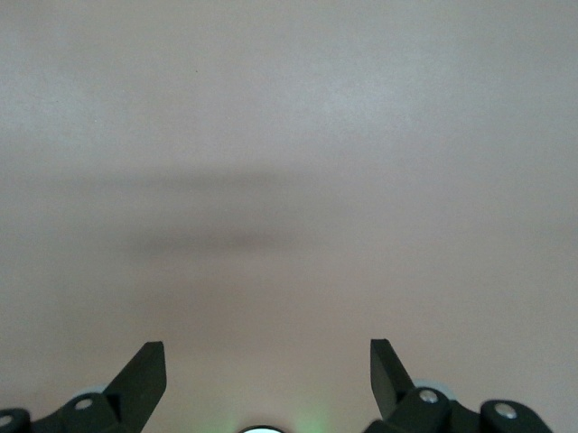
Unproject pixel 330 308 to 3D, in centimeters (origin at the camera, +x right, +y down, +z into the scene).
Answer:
(7.0, 16.5, 63.3)

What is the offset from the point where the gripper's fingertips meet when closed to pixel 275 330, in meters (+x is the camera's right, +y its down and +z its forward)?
(-0.018, 0.149, 0.481)

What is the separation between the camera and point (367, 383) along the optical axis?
26.36 inches

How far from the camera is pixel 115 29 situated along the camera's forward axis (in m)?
0.52

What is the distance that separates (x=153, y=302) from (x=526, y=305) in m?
0.68

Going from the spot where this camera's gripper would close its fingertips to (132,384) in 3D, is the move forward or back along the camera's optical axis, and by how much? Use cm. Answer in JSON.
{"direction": "back", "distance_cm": 4.6}

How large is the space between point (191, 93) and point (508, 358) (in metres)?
0.74

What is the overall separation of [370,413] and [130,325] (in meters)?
0.50

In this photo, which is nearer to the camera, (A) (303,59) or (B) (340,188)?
(A) (303,59)

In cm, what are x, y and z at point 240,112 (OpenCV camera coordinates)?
(-8.0, -16.7, 55.0)

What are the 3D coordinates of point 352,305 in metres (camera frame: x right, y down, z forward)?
(0.111, 0.158, 0.631)

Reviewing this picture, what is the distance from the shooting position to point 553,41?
0.52 meters

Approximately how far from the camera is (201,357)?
2.170 feet

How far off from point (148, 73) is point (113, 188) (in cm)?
19.8

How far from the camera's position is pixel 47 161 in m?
0.57

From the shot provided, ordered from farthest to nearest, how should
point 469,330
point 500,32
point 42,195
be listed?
point 469,330, point 42,195, point 500,32

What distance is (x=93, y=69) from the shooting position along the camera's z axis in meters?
0.54

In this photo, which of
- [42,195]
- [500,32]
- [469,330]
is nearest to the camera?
[500,32]

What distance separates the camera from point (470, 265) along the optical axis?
608 millimetres

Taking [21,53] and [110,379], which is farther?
[110,379]

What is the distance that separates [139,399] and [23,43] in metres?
0.63

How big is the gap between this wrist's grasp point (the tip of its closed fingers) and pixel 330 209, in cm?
43.7

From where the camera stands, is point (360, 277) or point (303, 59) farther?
point (360, 277)

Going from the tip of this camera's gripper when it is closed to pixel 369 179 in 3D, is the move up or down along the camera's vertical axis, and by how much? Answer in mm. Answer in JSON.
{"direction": "up", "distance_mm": 124}

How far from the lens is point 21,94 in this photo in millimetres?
548

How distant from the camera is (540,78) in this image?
0.53 meters

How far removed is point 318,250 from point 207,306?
22.7cm
